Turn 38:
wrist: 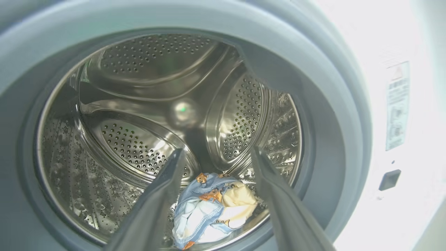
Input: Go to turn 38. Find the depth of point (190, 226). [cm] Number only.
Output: 26.5
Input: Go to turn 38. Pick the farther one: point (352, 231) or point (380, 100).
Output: point (352, 231)
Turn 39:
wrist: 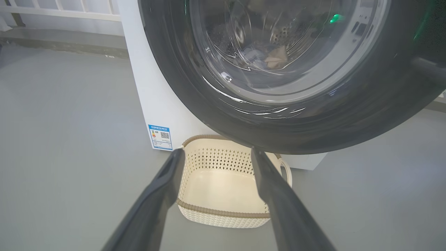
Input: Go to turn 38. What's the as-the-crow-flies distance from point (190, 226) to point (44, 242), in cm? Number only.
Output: 17.7
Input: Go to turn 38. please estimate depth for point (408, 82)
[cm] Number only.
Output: 11.2
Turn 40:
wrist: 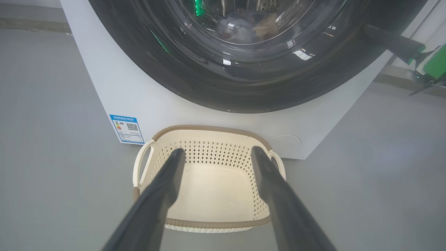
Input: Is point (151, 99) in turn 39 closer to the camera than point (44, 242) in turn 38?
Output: no
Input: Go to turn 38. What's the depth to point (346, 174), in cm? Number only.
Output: 14.2
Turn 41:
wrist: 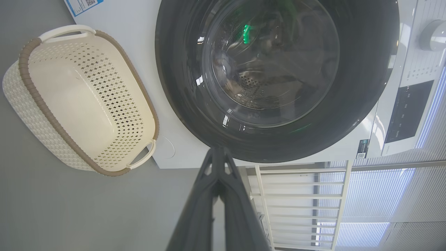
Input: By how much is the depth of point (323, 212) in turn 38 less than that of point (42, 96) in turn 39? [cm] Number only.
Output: 54.6
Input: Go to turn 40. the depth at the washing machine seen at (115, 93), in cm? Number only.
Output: 36.6
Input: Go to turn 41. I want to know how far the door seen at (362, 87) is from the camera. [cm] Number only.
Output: 32.6
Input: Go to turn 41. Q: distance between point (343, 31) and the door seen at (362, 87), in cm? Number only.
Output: 11.4
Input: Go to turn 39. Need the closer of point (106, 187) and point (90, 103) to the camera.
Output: point (106, 187)
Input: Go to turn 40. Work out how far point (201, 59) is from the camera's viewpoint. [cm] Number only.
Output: 29.5
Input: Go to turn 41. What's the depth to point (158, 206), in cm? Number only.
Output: 63.1
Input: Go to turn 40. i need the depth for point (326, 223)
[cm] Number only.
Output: 42.1
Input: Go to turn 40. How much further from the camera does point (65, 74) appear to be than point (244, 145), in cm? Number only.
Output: 20.0
